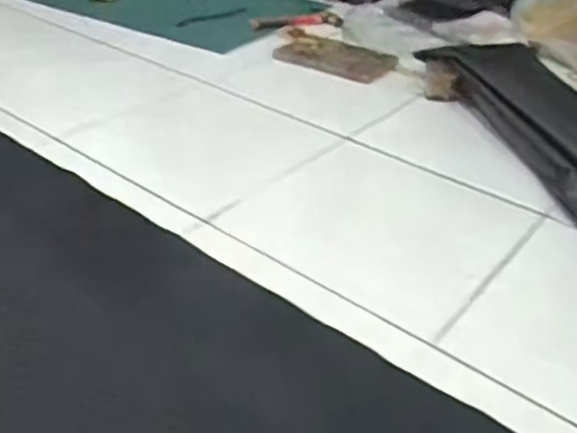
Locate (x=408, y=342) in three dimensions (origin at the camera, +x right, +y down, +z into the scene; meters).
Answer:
(0.155, 0.163, 0.797)

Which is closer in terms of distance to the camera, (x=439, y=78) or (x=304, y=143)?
(x=304, y=143)

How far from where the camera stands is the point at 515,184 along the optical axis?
3.826ft

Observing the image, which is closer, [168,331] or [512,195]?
[168,331]

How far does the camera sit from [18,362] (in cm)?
74.1

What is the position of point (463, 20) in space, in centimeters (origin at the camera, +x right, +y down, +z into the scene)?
(54.2, -60.7, 192.0)

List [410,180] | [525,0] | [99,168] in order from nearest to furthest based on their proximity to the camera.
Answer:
[99,168]
[410,180]
[525,0]

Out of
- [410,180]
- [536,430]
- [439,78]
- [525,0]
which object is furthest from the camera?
[525,0]

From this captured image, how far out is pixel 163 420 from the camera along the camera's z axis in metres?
0.78

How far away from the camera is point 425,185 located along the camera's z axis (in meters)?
1.20

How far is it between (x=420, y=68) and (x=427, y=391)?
0.97 meters

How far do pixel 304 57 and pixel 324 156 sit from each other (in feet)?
1.33

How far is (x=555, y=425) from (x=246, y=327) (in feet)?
1.27

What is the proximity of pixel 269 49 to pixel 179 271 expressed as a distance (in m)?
0.91

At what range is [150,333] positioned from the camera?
815 mm

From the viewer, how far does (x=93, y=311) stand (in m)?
0.80

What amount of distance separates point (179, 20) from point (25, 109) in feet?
2.52

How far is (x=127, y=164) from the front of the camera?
125.5 centimetres

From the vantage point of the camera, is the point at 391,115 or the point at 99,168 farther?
the point at 391,115

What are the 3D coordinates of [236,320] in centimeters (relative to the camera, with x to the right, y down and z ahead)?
(-6.9, 14.0, 82.4)

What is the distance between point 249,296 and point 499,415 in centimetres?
34.0

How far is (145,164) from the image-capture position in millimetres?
1271

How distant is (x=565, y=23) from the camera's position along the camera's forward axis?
1670mm
